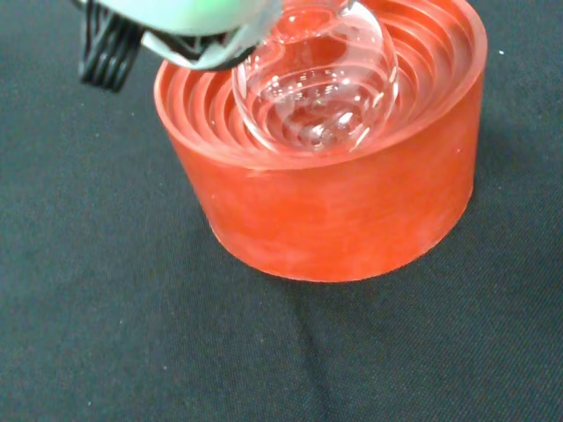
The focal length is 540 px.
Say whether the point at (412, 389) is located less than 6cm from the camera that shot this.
No
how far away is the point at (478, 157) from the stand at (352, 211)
Approximately 7.0cm
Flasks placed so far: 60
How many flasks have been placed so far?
60 flasks
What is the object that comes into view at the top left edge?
It looks like part of the robot's gripper, with a pale body and a dark ribbed finger.
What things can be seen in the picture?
Glass flask, ring-shaped holder, part of a gripper, dark cloth
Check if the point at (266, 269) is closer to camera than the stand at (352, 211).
No
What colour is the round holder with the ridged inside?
The holder is a bright orange-red.
